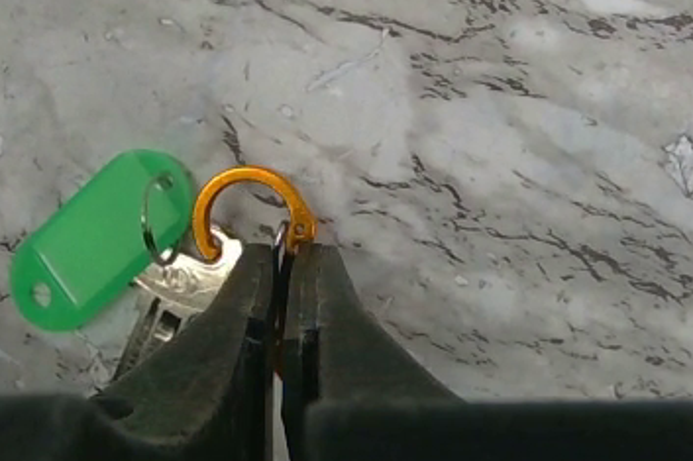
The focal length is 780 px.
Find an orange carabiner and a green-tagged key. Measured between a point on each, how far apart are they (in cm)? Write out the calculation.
Orange carabiner: at (297, 210), depth ~ 15.6 cm
Green-tagged key: at (83, 257), depth ~ 16.4 cm
Gap across the image ~ 4.7 cm
Depth gap = 16.4 - 15.6 = 0.8 cm
Distance = sqrt(gap across the image**2 + depth gap**2) = sqrt(4.7**2 + 0.8**2) = 4.8 cm
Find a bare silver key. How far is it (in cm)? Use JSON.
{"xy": [175, 289], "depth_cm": 16.3}
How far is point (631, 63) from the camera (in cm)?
14.8
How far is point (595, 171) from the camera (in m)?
0.15
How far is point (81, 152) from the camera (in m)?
0.17
